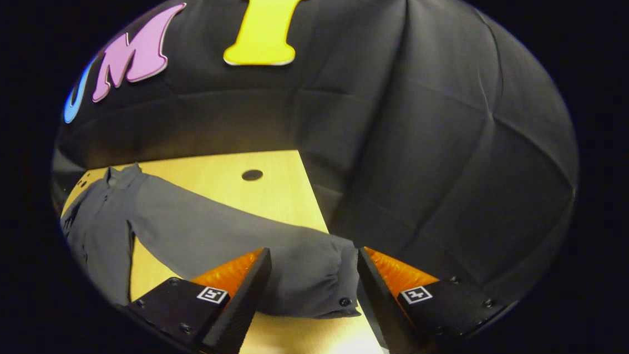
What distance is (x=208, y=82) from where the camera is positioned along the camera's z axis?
31.6 centimetres

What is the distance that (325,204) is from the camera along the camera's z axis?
0.61 m

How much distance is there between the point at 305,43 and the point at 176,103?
36.9cm

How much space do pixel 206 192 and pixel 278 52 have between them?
398mm

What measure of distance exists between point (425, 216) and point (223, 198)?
1.469 ft

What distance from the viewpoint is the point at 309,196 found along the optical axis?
355mm

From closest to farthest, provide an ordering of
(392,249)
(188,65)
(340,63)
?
(188,65) < (340,63) < (392,249)

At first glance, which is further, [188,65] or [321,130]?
[321,130]

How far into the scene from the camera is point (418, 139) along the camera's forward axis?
34.4cm

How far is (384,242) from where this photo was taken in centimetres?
44.4

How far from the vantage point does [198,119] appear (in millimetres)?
379

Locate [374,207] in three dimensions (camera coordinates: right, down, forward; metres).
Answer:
(0.164, 0.093, 0.457)

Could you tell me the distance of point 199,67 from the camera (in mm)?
276

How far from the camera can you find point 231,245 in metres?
0.22

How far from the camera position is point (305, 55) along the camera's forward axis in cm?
33.5

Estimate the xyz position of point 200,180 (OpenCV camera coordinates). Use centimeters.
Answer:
(-27.7, 0.9, 36.9)

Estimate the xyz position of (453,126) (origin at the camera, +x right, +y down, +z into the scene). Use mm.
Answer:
(293, -120, 275)

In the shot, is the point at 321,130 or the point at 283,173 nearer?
the point at 283,173

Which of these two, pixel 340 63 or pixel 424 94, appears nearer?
pixel 424 94

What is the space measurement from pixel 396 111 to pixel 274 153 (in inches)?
14.34

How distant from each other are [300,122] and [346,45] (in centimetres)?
28.0

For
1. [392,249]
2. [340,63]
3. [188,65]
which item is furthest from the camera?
[392,249]

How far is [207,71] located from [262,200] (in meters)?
0.37
